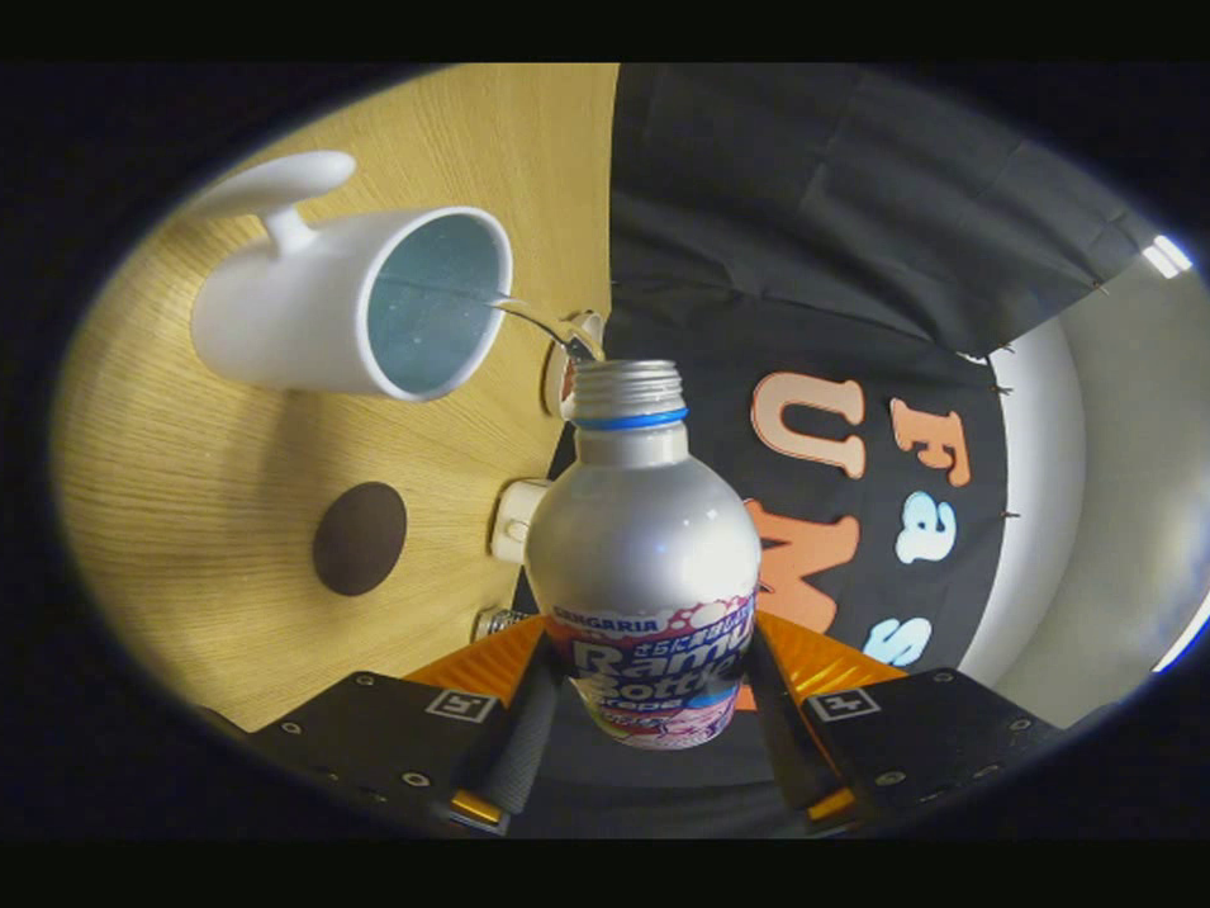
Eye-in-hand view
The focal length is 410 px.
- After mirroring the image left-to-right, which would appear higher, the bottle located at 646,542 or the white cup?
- The white cup
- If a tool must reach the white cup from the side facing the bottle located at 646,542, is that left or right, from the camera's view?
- Right
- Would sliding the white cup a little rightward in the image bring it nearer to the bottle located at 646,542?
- Yes
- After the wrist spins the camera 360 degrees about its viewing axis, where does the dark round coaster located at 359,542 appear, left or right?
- Left
